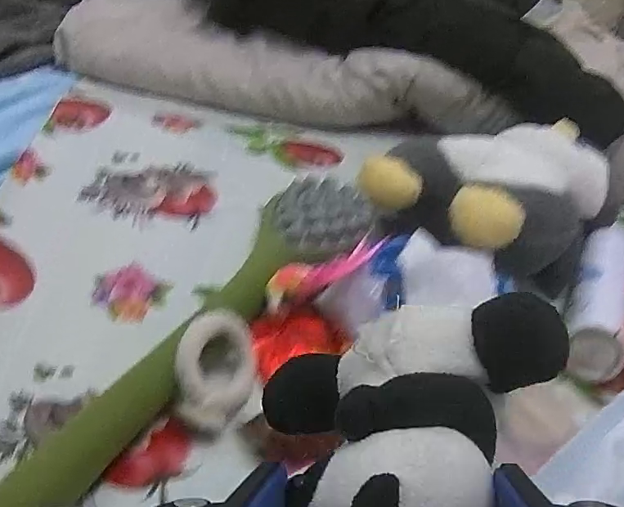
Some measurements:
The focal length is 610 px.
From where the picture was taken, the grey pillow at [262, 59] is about 72.0 centimetres away.
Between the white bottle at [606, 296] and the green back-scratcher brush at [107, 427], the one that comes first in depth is the green back-scratcher brush.
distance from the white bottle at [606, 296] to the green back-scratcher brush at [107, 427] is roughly 40.9 centimetres
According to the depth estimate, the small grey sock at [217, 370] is 38.7 centimetres from the camera.
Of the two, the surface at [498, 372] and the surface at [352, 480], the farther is the surface at [498, 372].
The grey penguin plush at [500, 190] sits 47.7 centimetres from the camera.
